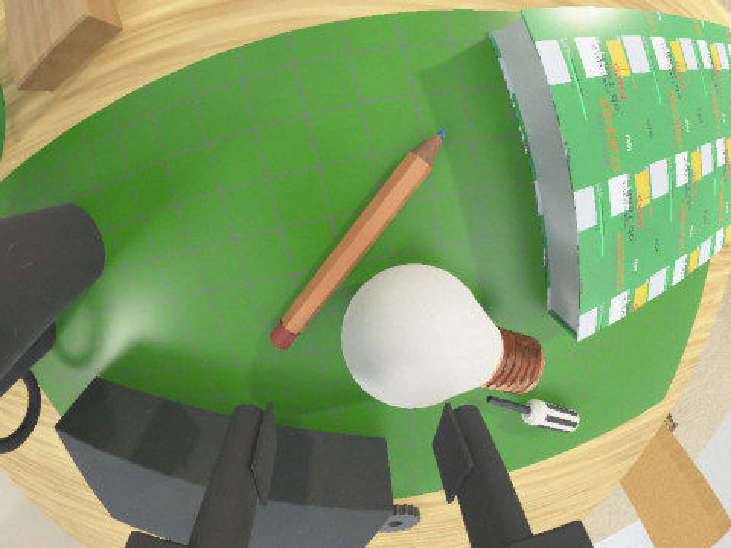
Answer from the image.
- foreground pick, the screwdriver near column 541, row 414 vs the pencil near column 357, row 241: The pencil.
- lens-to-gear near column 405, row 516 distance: 207 mm.
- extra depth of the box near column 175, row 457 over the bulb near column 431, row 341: 32 mm.
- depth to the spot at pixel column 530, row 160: 120 mm.
